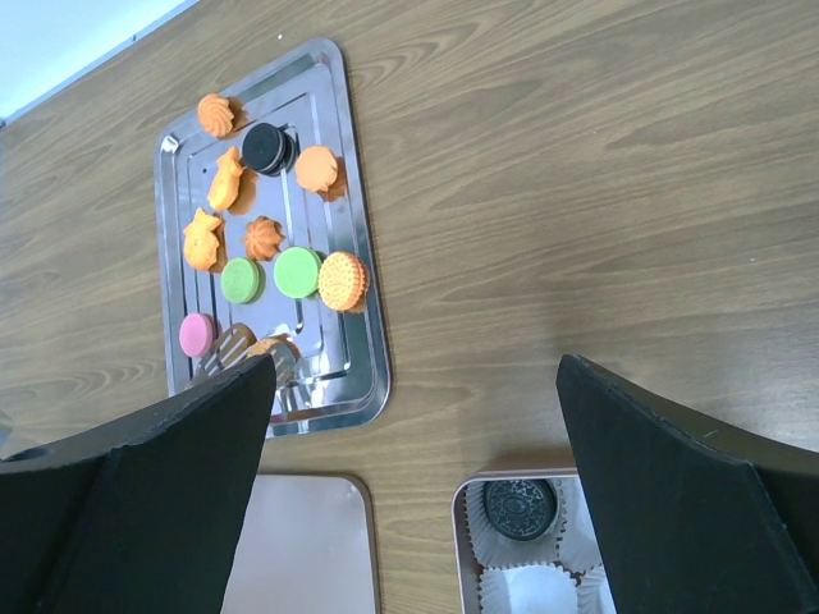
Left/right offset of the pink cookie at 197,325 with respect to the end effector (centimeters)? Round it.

Left by 21 centimeters

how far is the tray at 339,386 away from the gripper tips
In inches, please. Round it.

11 inches

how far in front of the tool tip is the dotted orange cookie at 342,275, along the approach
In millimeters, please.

193 millimeters

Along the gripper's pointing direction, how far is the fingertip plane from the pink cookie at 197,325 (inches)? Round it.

9 inches

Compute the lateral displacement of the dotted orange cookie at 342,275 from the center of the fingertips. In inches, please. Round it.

Left by 2 inches

